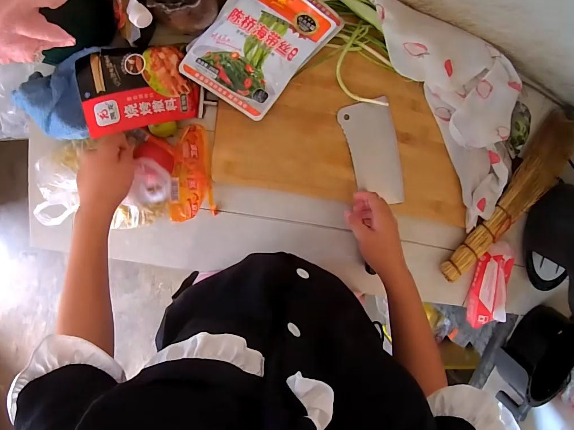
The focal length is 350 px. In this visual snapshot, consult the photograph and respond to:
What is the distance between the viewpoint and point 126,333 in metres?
1.55

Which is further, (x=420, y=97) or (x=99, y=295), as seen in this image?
(x=420, y=97)

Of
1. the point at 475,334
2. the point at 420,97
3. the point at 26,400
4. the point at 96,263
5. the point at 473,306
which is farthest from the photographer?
the point at 475,334

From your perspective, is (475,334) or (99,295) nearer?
(99,295)

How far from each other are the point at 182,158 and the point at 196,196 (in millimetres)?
64

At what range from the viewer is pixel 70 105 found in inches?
17.11

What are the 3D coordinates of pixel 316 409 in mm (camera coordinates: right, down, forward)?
(24, 122, 199)

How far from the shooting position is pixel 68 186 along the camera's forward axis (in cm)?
45.4

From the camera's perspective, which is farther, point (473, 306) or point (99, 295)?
point (473, 306)

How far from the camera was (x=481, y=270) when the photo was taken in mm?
645

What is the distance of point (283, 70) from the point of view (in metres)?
0.50

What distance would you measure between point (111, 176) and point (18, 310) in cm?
167.5

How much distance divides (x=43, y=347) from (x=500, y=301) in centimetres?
80.4

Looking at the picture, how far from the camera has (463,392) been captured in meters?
0.31

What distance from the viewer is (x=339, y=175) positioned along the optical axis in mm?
566

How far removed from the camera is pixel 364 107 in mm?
542

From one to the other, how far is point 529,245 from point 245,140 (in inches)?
26.00

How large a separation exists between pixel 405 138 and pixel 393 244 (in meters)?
0.20

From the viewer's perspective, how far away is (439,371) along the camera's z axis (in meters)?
0.40

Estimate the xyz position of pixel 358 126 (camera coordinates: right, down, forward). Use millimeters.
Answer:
(120, -144, 550)

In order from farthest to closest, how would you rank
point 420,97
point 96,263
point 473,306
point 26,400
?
point 473,306
point 420,97
point 96,263
point 26,400

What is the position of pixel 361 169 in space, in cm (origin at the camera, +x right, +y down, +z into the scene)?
(12.5, -7.7, 57.2)

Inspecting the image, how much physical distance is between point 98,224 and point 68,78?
0.845 feet
